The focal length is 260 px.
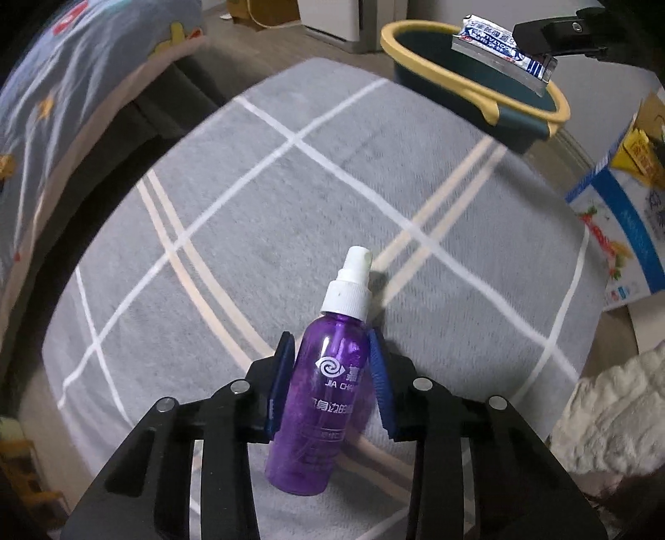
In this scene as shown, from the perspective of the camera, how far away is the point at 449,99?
0.182 m

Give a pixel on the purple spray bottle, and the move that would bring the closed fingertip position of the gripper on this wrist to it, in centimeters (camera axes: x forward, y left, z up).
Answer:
[328,391], offset (-3.4, 0.1, -1.2)

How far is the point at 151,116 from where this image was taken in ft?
0.925

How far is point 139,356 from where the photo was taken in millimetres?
142

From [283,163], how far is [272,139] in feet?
0.103

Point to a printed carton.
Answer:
[615,233]

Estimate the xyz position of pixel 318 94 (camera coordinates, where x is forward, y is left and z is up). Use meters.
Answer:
(0.201, 0.013, 0.173)

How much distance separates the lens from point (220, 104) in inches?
15.57

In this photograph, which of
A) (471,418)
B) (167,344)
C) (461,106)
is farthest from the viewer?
(461,106)

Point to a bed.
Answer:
[75,83]

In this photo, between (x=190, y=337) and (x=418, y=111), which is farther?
(x=418, y=111)

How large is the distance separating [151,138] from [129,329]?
0.369 metres

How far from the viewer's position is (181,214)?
0.173m

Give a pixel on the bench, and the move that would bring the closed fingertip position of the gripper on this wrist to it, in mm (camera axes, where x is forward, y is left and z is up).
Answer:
(258,200), offset (40, 52, 88)

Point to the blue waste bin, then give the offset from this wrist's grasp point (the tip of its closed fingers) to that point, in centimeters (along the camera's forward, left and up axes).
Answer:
(478,79), offset (15.9, -25.2, 37.2)

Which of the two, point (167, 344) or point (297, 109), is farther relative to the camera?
point (297, 109)

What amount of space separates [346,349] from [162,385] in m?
0.136

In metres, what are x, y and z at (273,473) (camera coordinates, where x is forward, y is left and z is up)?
(0.089, 0.027, -0.091)

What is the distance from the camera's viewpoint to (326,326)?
0.108 meters

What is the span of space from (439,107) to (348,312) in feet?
0.690

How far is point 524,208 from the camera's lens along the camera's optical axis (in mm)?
153

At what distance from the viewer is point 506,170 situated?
0.534 feet
